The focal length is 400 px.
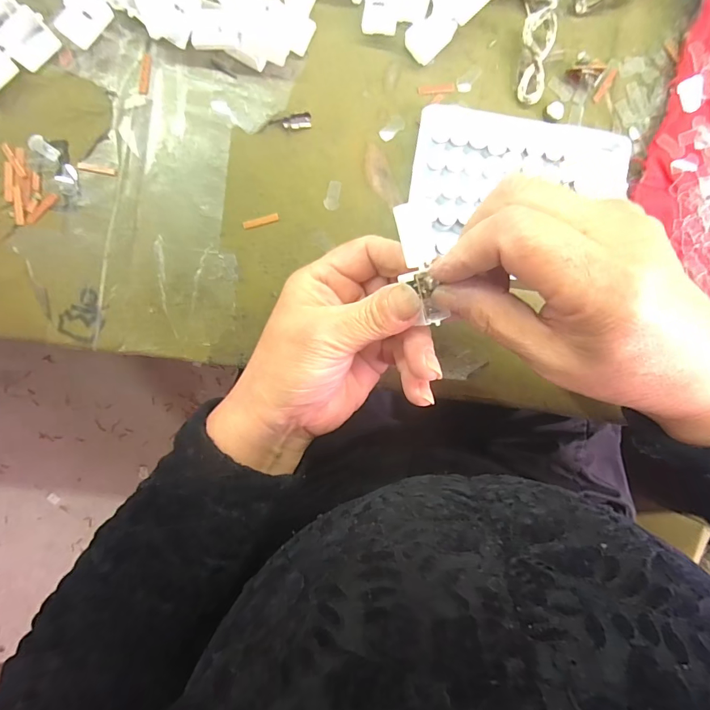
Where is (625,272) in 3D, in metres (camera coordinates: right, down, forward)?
(0.085, -0.026, 0.127)

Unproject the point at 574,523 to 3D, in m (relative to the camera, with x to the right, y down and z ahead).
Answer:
(0.094, 0.072, 0.172)

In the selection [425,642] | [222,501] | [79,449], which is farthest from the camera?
[79,449]

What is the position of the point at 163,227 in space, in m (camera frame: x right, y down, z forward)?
(-0.115, -0.076, 0.241)

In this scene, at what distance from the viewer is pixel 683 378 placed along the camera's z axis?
0.15 metres

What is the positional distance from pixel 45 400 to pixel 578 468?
1133 millimetres

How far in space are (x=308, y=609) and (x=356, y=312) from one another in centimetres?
12.1

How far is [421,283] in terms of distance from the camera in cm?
18.6

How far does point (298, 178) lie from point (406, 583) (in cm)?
22.3

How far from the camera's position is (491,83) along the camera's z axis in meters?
0.25

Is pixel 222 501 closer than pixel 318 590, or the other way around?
pixel 318 590

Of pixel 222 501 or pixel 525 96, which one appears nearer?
pixel 222 501

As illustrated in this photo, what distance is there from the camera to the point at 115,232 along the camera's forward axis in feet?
0.79

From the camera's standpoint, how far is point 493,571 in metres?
0.16

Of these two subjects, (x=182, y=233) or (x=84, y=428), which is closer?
(x=182, y=233)

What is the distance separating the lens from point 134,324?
0.800 feet

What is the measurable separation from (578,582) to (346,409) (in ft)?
0.42

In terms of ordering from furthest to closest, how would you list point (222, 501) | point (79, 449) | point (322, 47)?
1. point (79, 449)
2. point (322, 47)
3. point (222, 501)

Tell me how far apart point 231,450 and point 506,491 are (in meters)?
0.14

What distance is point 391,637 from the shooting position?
5.33 inches

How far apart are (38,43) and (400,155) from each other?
0.703ft

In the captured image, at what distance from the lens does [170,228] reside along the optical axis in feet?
0.79

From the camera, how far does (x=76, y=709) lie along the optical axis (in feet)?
0.61
